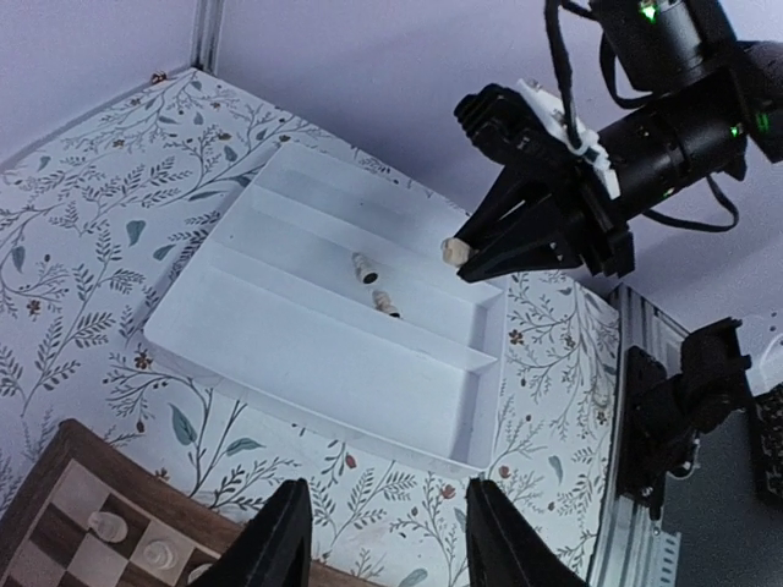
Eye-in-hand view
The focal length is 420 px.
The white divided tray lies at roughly 33.5 centimeters from the camera.
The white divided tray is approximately 26.9 centimeters in width.
